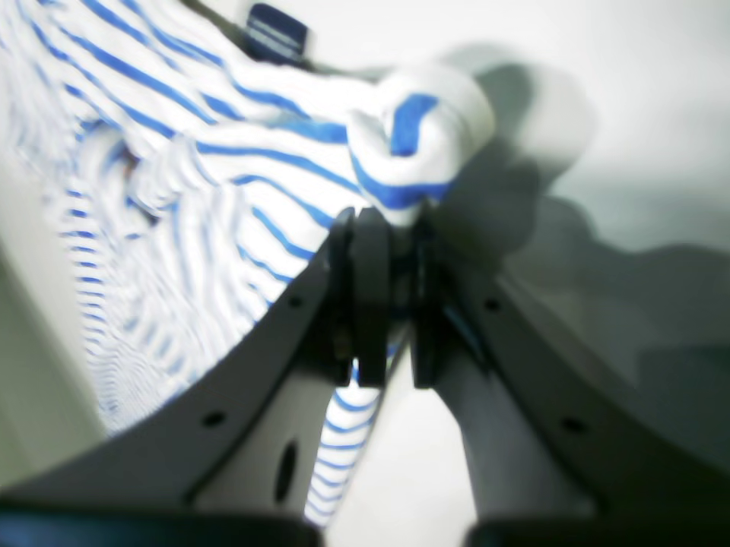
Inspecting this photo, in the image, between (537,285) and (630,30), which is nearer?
(630,30)

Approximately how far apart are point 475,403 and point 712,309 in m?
0.055

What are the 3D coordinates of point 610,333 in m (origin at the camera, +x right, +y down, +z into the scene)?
(0.060, 0.015, 0.098)

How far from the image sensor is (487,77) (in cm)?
9.8

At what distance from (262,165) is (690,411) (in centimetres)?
14.2

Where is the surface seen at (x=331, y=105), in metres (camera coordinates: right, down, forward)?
(-0.009, -0.049, 0.123)

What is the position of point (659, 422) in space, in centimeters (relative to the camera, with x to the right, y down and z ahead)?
(7.1, 3.6, 9.6)

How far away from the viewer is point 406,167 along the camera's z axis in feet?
0.325

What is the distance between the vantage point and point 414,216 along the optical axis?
106 millimetres

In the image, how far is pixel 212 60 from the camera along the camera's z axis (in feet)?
0.505

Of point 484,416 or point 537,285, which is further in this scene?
point 537,285

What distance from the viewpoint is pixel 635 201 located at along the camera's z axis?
0.279 ft

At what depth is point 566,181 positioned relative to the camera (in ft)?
0.306

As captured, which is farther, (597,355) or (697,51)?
(597,355)

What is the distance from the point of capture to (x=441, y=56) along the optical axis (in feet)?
0.343

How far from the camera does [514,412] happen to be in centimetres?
6.0

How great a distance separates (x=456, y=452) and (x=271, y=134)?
12.7 centimetres

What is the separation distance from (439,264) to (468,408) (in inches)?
1.26

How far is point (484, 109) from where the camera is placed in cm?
9.5

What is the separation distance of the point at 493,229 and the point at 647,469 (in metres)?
0.071
